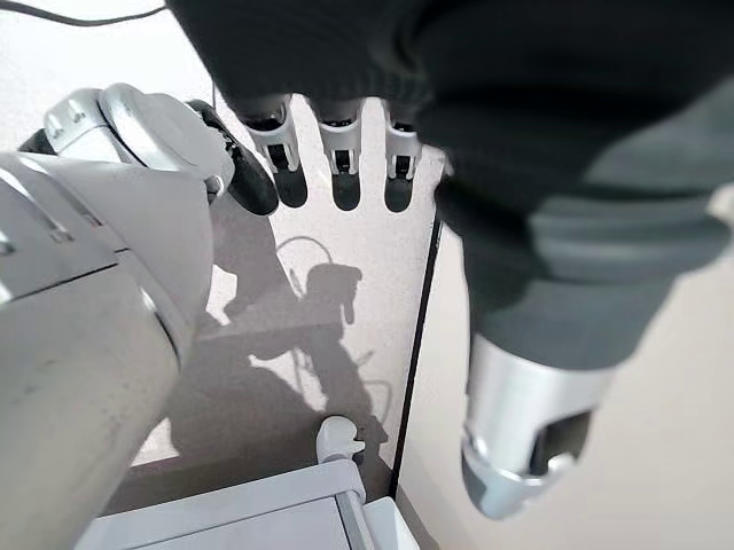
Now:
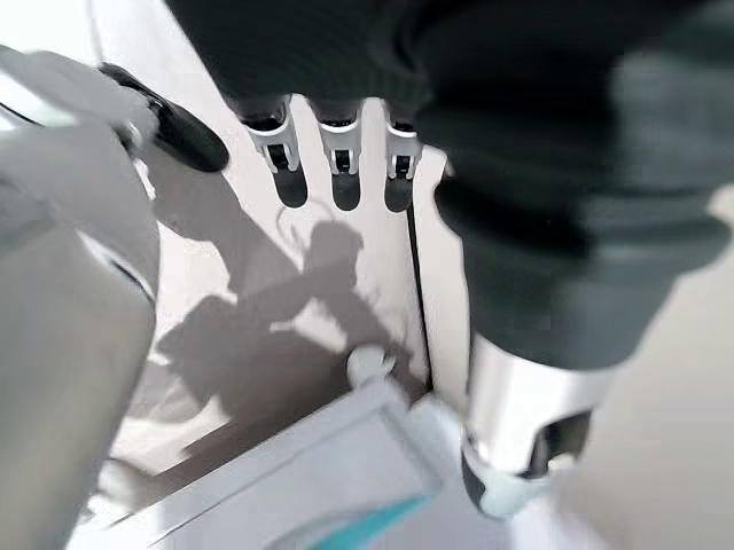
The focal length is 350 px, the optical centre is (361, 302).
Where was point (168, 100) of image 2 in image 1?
[242, 149]
